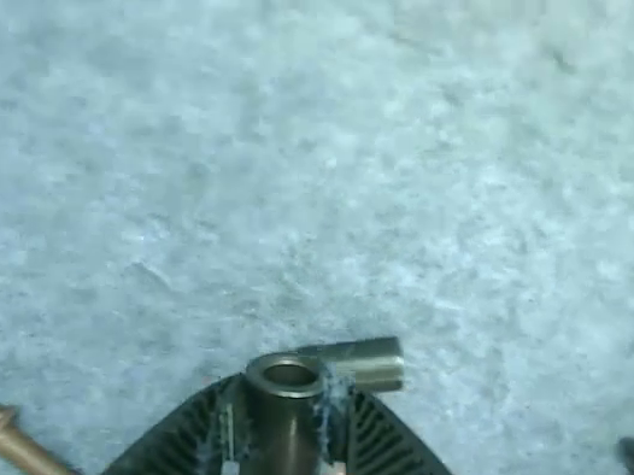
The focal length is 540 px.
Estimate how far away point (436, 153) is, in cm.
16.3
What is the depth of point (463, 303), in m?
0.177
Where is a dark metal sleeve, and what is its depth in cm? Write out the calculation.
Location: (277, 385)
Edge pixels: (251, 440), (320, 443)
Span in pixels = √((320 - 251)² + (443 - 440)²) = 69 px
True span ≈ 1.5 cm
Depth = focal length × true span / span in pixels = 540 × 1.5 / 69 = 11.7 cm
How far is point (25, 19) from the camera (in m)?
0.156
